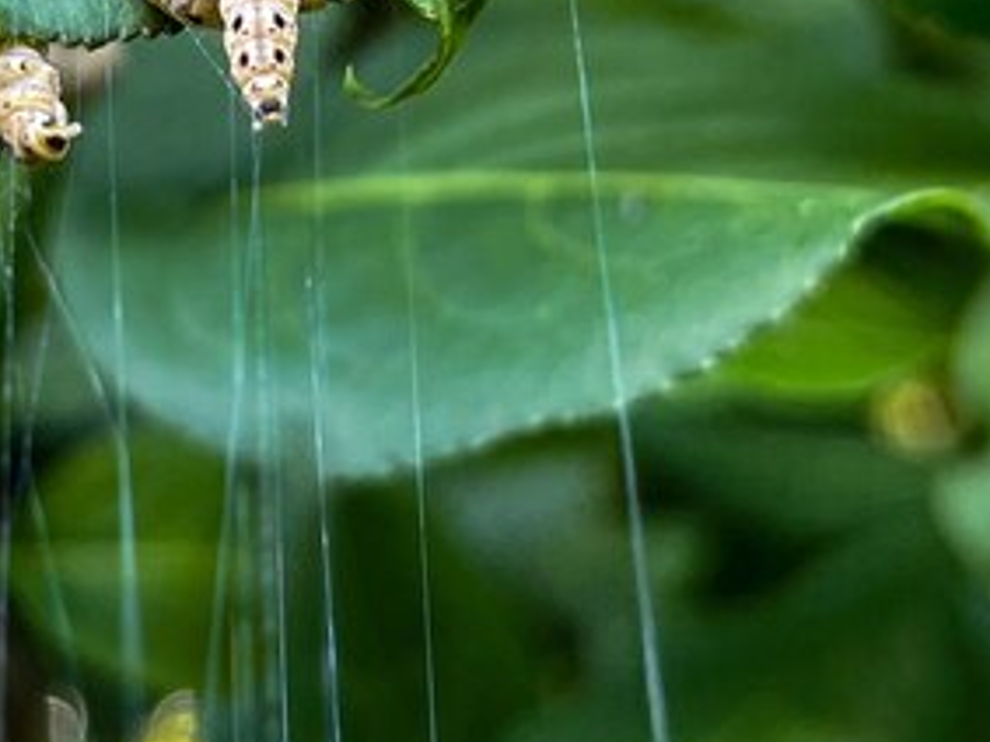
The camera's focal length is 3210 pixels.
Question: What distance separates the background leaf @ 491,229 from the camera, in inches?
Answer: That's 7.3 inches.

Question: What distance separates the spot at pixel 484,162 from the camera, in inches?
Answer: That's 7.5 inches.

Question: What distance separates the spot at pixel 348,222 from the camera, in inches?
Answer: That's 7.5 inches.

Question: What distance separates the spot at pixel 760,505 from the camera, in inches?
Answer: That's 8.7 inches.

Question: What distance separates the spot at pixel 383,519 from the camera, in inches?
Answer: That's 8.6 inches.

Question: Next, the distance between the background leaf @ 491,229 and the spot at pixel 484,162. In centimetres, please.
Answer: Approximately 0.6 centimetres.

